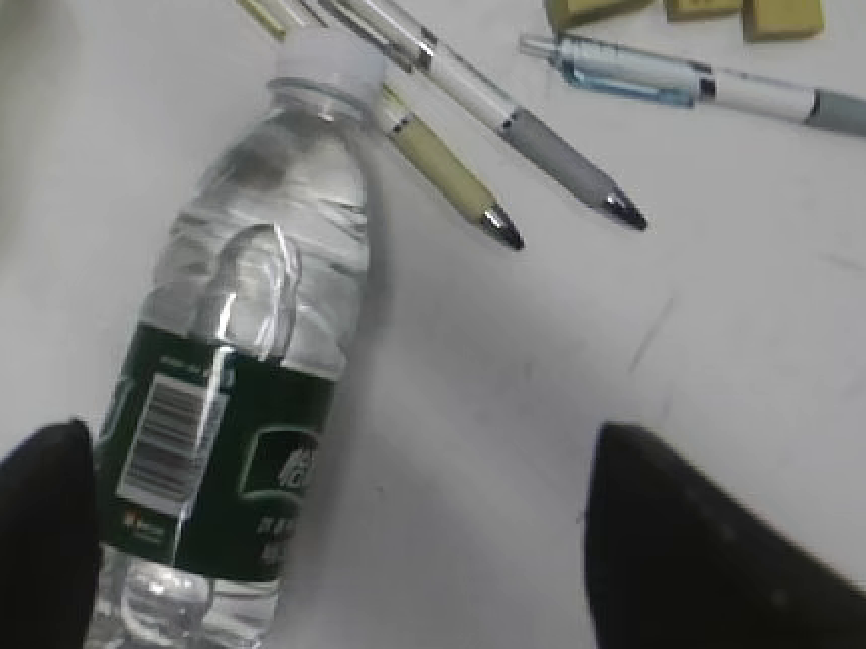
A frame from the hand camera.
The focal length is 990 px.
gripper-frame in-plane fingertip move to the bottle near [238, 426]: 2.4 centimeters left / 6.0 centimeters down.
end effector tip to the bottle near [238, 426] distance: 13.2 centimeters.
